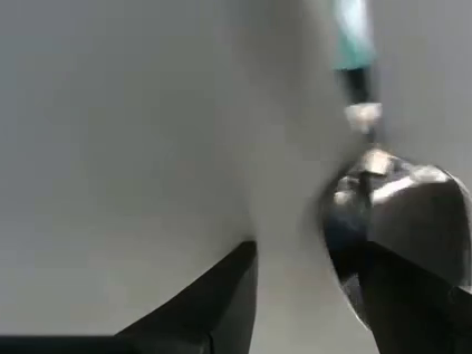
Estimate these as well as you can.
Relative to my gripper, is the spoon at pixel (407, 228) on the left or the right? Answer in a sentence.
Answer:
Relative to the gripper, the spoon at pixel (407, 228) is on the right.
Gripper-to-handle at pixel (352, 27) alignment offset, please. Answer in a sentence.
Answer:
The alignment correction needed for the handle at pixel (352, 27) in the end effector's frame is 0.003 m right and 0.062 m up.
